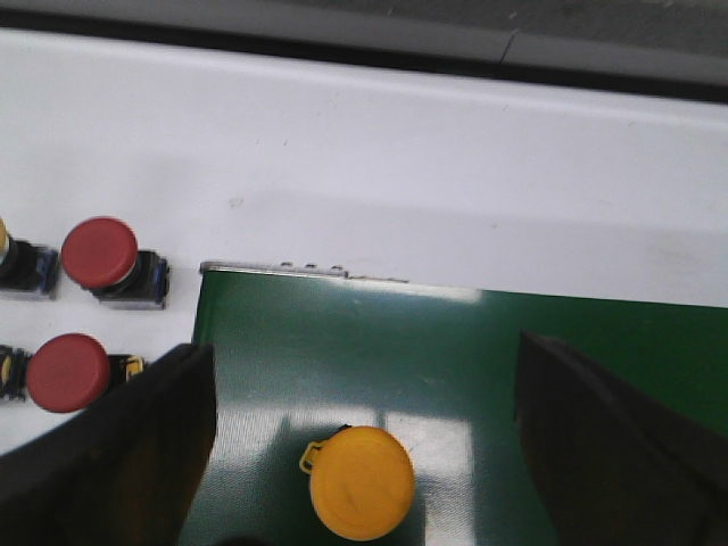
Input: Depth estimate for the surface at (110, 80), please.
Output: Approximately 0.405 meters
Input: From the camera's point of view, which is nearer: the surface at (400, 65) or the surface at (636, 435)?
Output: The surface at (636, 435)
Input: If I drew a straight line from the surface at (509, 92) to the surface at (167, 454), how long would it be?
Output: Approximately 0.391 meters
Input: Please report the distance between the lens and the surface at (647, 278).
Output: Approximately 0.380 meters
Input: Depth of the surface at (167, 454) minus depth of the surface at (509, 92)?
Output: Approximately -0.331 meters
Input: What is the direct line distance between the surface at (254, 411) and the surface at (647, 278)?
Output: Approximately 0.274 meters
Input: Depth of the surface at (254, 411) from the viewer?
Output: Approximately 0.276 meters
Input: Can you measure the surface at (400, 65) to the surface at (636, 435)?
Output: Approximately 0.383 meters
